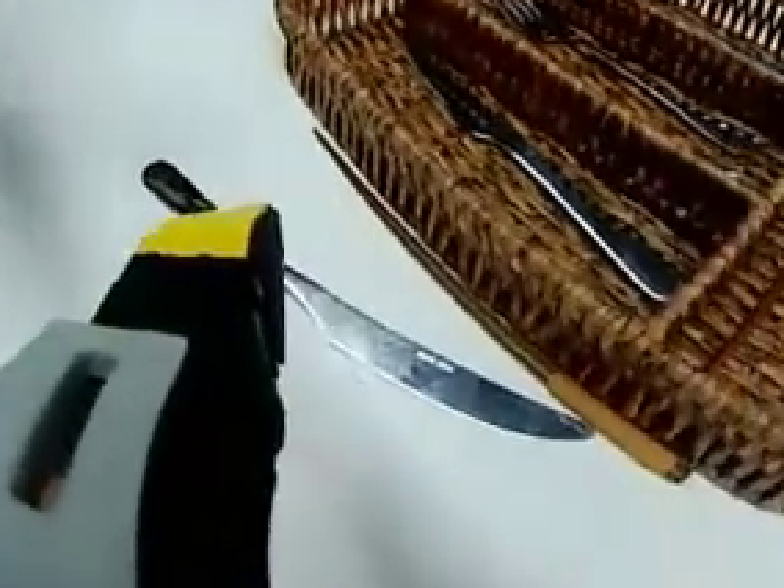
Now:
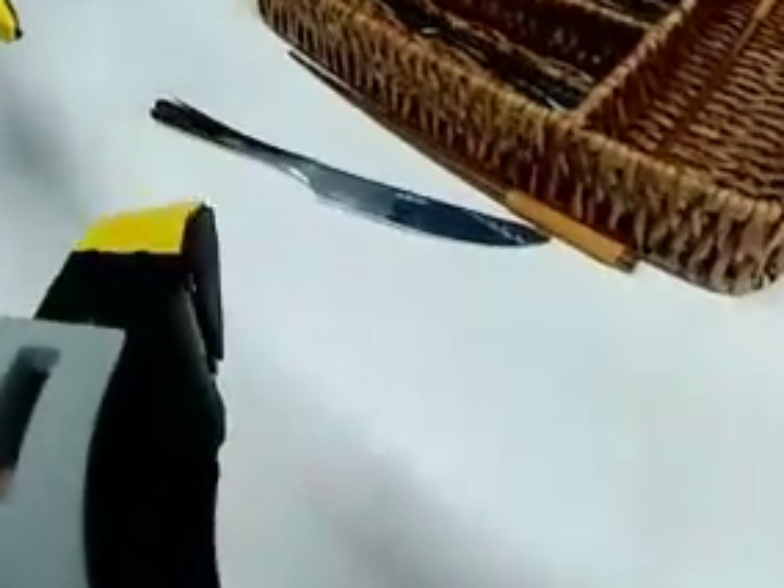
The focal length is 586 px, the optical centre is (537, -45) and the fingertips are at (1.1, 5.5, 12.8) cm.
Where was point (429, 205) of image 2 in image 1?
[455, 374]
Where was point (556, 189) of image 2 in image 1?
[611, 387]
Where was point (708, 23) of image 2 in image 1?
out of view
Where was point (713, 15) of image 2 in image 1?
out of view
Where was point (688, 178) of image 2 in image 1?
[781, 428]
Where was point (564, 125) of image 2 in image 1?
[641, 343]
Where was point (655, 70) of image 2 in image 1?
[751, 248]
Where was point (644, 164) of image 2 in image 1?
[734, 408]
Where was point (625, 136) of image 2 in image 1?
[704, 333]
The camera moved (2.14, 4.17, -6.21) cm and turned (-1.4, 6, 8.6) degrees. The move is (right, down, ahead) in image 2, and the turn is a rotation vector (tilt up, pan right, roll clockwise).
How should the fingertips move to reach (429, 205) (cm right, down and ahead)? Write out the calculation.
Same point in image 1: (455, 374)
Lens distortion: too large to triangulate
Estimated depth: about 23.2 cm
Right of the camera: about -4.6 cm
Down from the camera: about 10.7 cm
Offset = (right, down, depth) - fingertips = (-4.6, 10.7, 23.2) - (1.1, 5.5, 12.8) = (-5.7, 5.2, 10.4) cm
Between the fingers? no
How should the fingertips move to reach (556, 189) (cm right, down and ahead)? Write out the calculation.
Same point in image 1: (611, 387)
Lens distortion: too large to triangulate
Estimated depth: about 22.2 cm
Right of the camera: about 0.8 cm
Down from the camera: about 9.4 cm
Offset = (right, down, depth) - fingertips = (0.8, 9.4, 22.2) - (1.1, 5.5, 12.8) = (-0.3, 3.9, 9.4) cm
Between the fingers? no
